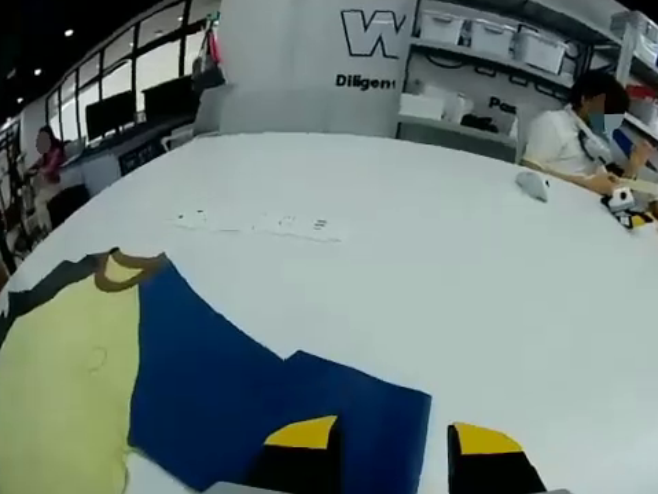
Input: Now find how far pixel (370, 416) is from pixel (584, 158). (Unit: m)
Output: 1.185 m
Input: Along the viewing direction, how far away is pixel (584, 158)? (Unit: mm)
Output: 744 mm
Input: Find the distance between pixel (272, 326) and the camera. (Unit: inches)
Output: 9.0 in
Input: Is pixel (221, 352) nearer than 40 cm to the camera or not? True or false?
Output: true
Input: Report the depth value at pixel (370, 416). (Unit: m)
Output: 0.157 m
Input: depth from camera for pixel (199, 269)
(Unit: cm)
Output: 30.1 cm
